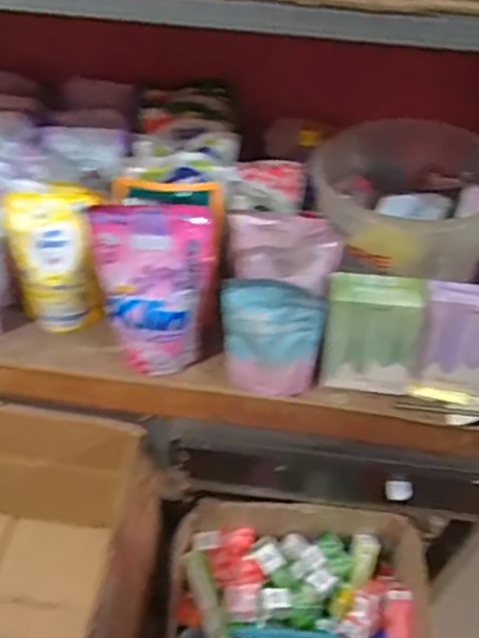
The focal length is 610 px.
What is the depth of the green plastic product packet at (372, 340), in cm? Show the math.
Endpoints: (379, 274), (366, 391)
True span ≈ 14.8 cm
Span in pixels = √((379 − 366)² + (391 − 274)²) = 118 px
Depth = focal length × true span ÷ span in pixels = 610 × 14.8 ÷ 118 = 76.5 cm
